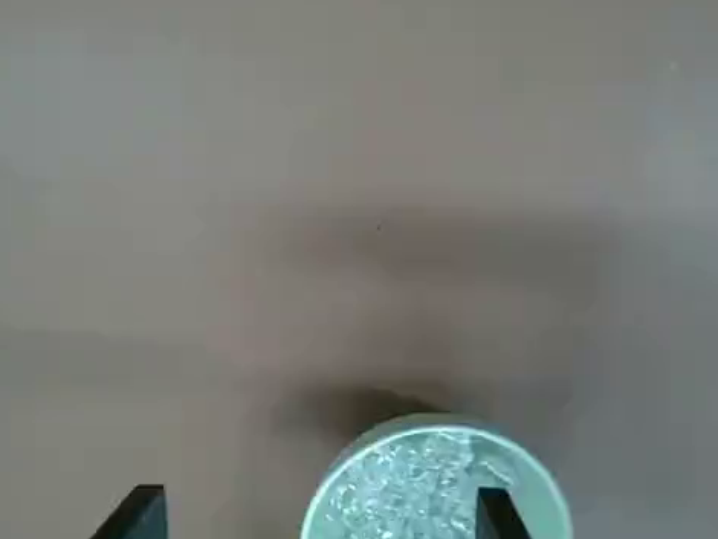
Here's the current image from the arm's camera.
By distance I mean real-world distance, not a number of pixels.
Input: how far away is point [119, 16] from point [384, 295]
Output: Around 17.5 centimeters.
Input: Give the depth of point [567, 466] relative to the camera.
Output: Around 30.6 centimeters.
Input: camera to point [63, 92] distance pls
Output: Around 27.4 centimeters.
Input: Would you say point [119, 16] lies more than 10 centimeters from where the camera is? (Y/N)
Output: Y.
Input: how far is it point [63, 92] to point [640, 103]
Output: Around 26.8 centimeters.
Input: What's the camera depth reading for point [384, 295]?
Output: Around 29.2 centimeters.
